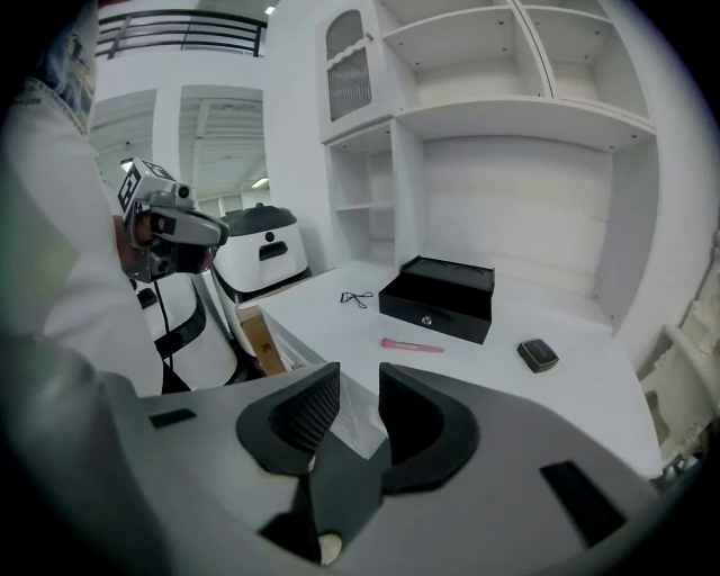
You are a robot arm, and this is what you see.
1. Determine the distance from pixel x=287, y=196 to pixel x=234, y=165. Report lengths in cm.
379.2 cm
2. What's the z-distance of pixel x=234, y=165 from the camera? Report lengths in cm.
305.5 cm
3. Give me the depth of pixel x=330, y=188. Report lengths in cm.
58.8 cm
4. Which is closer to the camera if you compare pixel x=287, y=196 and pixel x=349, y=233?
pixel x=349, y=233
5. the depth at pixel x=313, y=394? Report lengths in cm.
8.0 cm
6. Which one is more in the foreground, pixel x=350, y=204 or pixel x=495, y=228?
pixel x=495, y=228
